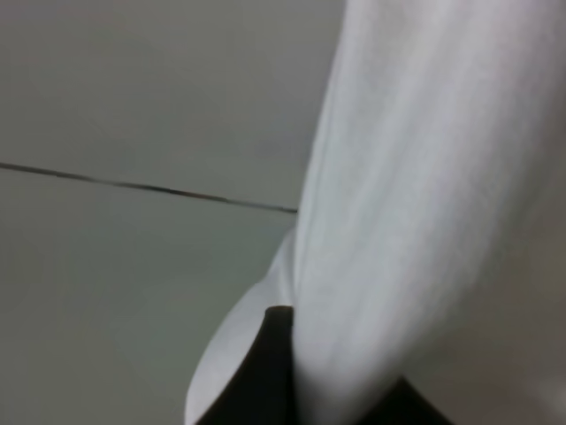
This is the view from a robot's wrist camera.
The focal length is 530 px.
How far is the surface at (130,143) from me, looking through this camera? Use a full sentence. The surface at (130,143) appears at a camera distance of 63.8 centimeters.
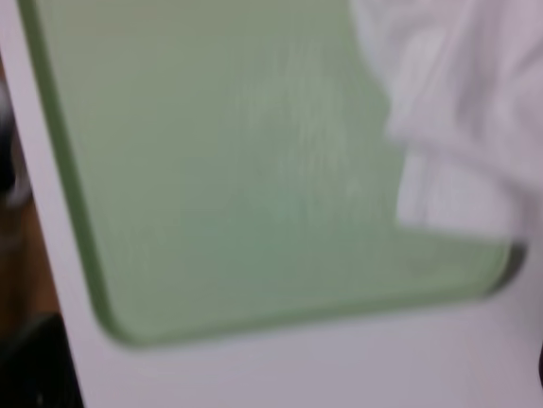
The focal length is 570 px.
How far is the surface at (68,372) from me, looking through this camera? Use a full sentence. The surface at (68,372) appears at a camera distance of 12.3 centimeters.
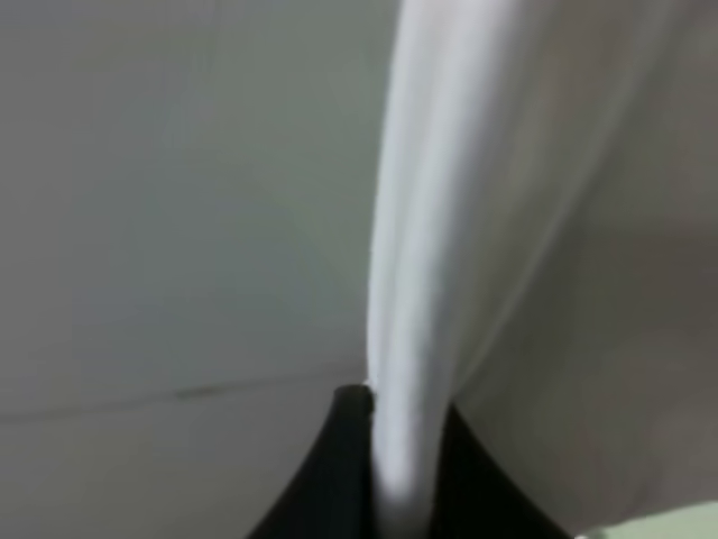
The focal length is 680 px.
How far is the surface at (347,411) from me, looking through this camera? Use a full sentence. The surface at (347,411) appears at a camera distance of 10.8 centimeters.
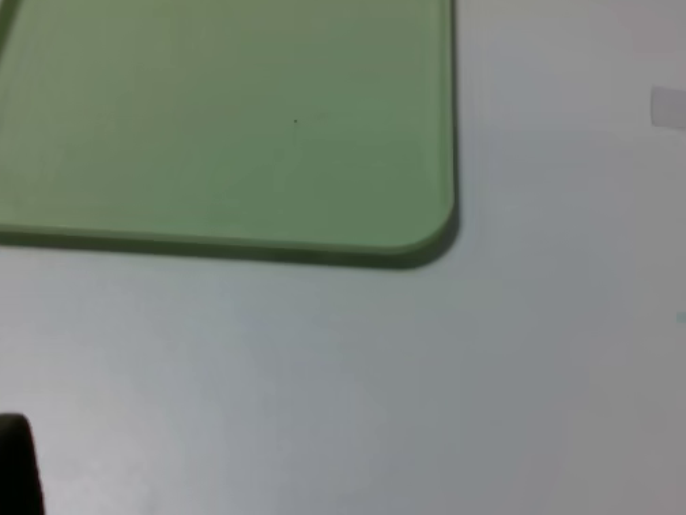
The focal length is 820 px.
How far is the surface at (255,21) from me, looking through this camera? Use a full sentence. The surface at (255,21) appears at a camera distance of 46.8 centimeters.
